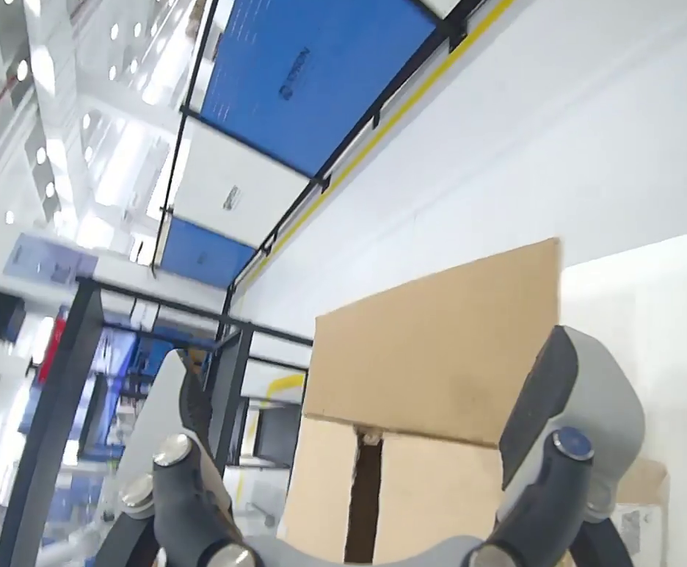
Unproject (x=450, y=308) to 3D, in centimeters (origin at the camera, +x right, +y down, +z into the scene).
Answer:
(7.4, 1.9, 24.7)

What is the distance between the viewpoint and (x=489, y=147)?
1.442 m

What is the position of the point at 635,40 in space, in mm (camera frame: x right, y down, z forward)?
(895, -759, 1002)

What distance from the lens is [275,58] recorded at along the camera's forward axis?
1961 millimetres

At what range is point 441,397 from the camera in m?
0.228

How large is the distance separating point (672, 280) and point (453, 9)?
213.5cm

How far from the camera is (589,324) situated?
12.02 inches

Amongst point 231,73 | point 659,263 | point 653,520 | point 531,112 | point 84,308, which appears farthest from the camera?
point 231,73

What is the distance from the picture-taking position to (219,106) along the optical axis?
2163 mm

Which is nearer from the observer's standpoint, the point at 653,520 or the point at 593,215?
the point at 653,520

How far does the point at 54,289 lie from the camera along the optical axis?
278.5cm

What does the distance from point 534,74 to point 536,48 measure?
14.6 cm

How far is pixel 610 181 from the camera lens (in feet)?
3.061

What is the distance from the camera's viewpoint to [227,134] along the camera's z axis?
2310 mm

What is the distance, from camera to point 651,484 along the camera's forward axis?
206 mm

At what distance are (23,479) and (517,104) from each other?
5.891 feet

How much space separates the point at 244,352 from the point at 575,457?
808 mm

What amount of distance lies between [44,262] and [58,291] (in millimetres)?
254

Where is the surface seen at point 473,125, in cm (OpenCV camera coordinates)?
(57.4, -70.7, 158.9)

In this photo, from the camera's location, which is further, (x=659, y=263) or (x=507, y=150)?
(x=507, y=150)

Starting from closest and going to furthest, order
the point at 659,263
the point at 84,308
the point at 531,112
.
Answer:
the point at 659,263, the point at 84,308, the point at 531,112

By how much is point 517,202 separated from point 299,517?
3.957 ft

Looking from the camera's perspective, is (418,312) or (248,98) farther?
(248,98)
